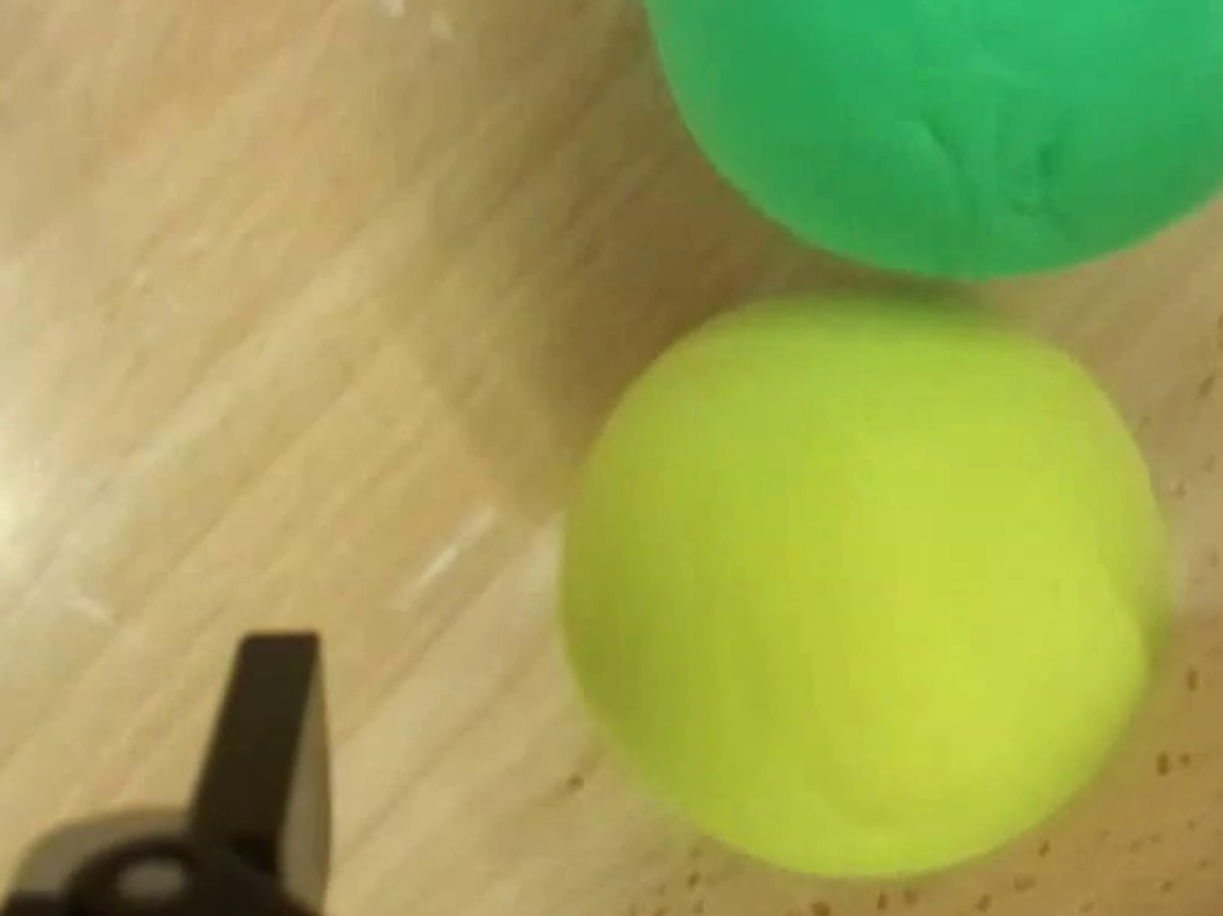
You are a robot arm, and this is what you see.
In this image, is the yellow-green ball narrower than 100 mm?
yep
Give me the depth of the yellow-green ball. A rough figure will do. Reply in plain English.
Close to 143 mm.
